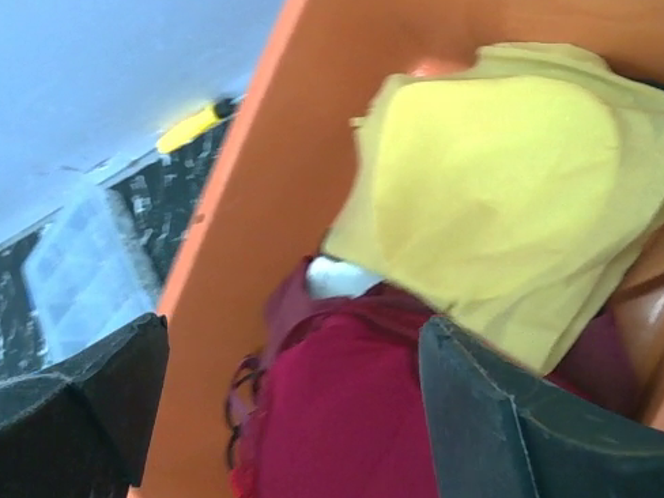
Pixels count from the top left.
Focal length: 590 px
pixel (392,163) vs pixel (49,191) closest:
Pixel (392,163).
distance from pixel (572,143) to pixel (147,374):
8.9 in.
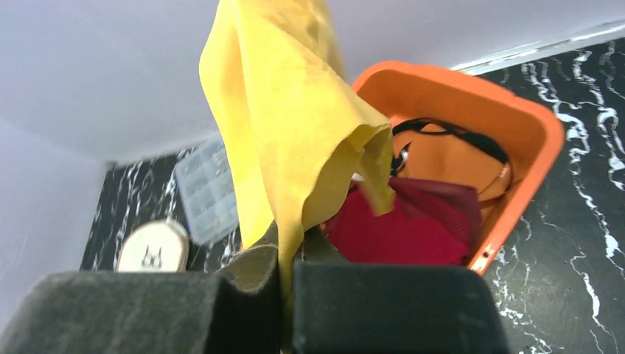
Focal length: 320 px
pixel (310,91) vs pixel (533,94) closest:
Pixel (310,91).
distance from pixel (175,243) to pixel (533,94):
26.3 in.
